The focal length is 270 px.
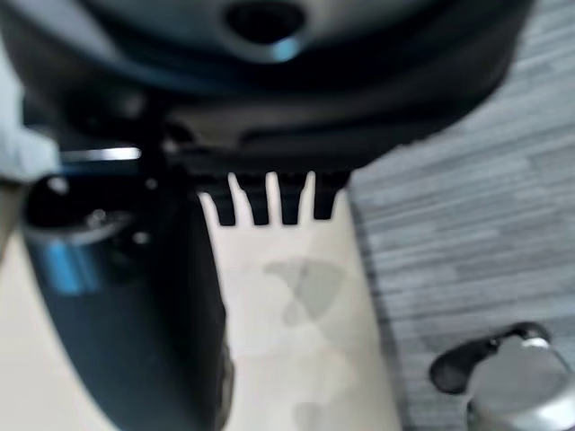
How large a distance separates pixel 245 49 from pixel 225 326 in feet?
0.268

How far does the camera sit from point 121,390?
68mm

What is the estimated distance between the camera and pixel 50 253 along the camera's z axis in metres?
0.053

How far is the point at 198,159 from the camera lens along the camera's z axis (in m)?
0.063

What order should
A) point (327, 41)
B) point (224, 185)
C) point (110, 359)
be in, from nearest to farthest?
point (327, 41)
point (110, 359)
point (224, 185)

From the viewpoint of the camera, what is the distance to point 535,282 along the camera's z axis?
52.6 cm

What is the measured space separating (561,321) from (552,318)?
0.014 meters

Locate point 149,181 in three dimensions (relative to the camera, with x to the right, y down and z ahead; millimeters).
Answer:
(-31, -10, 62)

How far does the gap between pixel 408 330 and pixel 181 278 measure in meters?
0.623

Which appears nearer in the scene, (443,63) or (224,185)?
(443,63)

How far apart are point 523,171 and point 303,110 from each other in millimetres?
760

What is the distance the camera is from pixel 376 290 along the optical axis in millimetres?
626

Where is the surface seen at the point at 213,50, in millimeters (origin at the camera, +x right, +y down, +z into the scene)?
(-12, -28, 43)

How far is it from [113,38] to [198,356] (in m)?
0.073

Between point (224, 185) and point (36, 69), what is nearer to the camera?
point (36, 69)

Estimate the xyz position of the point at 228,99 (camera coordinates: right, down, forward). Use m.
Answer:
(-0.010, -0.022, 0.047)

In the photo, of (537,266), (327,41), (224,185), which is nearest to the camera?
(327,41)

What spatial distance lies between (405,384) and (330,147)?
0.647 metres

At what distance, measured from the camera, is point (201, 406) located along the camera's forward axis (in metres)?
0.079

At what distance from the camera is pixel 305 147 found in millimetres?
60

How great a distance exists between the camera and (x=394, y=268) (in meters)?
0.626

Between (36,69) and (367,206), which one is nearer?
(36,69)

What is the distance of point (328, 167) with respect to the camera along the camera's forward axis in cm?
7.1
